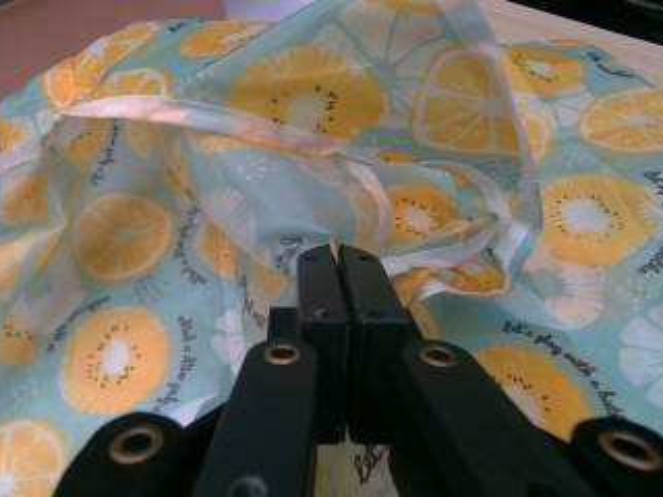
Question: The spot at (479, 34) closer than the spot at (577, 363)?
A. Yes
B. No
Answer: A

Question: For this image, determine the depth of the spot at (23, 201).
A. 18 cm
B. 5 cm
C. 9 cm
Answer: A

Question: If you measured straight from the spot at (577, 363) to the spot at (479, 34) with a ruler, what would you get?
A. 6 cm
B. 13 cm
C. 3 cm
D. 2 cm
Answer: B

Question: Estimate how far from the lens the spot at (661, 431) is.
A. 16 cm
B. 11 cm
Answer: A

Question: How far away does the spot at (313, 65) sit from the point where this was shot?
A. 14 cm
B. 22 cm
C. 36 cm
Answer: A

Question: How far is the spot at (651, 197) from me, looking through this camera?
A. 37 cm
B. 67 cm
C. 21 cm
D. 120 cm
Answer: C

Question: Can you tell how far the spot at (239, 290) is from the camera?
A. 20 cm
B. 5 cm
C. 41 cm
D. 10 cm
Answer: A

